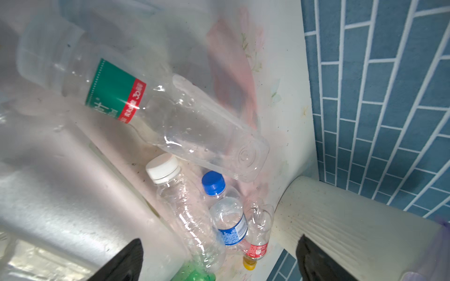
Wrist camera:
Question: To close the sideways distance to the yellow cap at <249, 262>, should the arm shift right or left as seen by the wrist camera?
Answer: right

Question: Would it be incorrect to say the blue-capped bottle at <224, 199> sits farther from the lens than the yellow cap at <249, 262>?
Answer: yes

